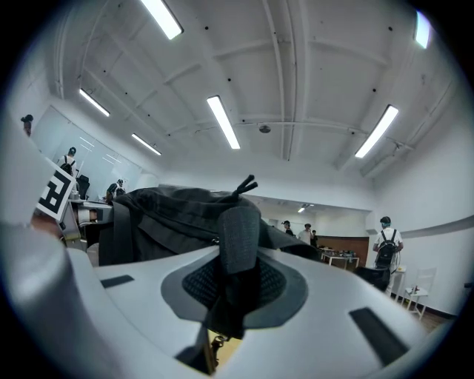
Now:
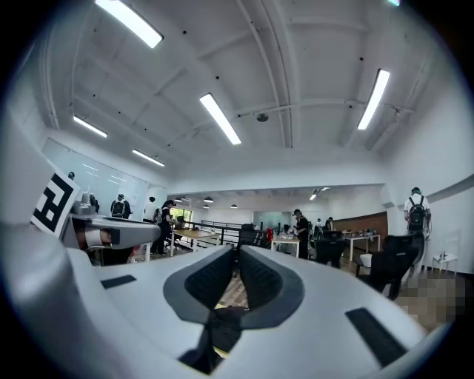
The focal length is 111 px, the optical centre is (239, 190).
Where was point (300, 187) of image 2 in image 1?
[291, 200]
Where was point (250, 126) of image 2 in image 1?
[252, 134]
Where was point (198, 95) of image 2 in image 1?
[207, 94]
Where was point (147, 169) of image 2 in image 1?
[143, 155]
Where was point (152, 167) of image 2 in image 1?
[148, 154]
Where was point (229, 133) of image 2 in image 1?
[229, 137]
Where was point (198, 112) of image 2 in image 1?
[203, 109]
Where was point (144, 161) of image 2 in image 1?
[141, 147]
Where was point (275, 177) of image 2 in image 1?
[267, 187]
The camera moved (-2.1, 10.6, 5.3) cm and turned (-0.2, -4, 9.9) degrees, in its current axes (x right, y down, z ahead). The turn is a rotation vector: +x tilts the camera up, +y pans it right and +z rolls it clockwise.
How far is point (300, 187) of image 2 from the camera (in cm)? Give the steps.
Same point in image 1: (291, 200)
Lens distortion: small
Without the rotation = (291, 200) rotated by (0.2, 4, -9.9) degrees = (302, 190)
Parallax in y = 190 - 187 = 3 px, too small to triangulate
Depth ≈ 279.7 cm
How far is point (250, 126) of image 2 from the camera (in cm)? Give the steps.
Same point in image 1: (252, 134)
Lens distortion: too large to triangulate
Depth ≈ 284.1 cm
